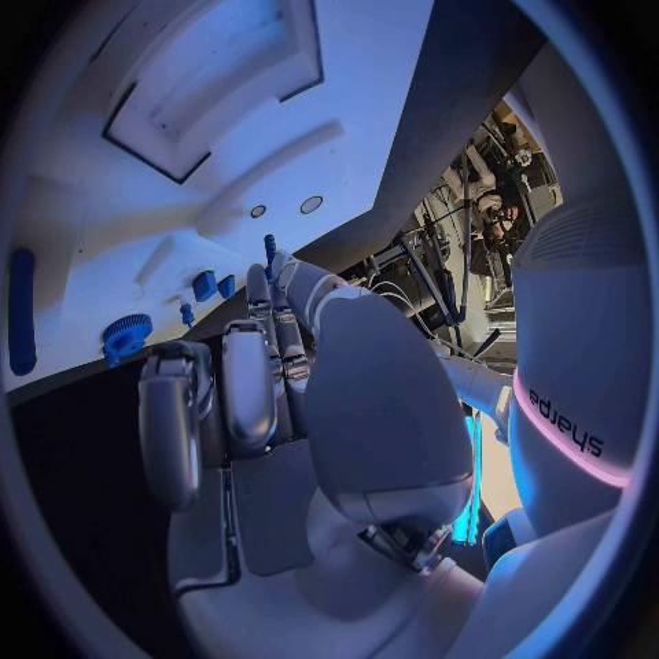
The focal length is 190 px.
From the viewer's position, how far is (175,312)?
0.199m

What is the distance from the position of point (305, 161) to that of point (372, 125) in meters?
0.054

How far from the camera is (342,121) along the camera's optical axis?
0.286 ft

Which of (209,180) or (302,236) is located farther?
(302,236)

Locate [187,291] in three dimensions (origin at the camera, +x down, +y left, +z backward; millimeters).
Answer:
(-31, 145, -163)

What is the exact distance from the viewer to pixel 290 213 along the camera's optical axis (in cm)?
15.3

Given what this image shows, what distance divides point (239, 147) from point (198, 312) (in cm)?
23.9

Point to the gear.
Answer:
(126, 334)

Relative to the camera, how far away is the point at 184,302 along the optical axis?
0.600ft

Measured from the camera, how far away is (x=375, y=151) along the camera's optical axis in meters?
0.129

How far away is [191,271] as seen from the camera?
13.9 centimetres

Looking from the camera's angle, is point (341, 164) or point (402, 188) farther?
point (402, 188)

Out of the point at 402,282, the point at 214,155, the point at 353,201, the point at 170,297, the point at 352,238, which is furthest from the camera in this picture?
the point at 402,282

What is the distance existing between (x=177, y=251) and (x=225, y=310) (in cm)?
24.6

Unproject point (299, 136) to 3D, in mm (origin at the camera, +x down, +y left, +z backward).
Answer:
(-89, 14, -85)

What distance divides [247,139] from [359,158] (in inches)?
3.83

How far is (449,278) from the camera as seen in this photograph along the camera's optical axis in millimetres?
584

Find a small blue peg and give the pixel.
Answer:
[269,249]

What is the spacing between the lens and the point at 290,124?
74 mm
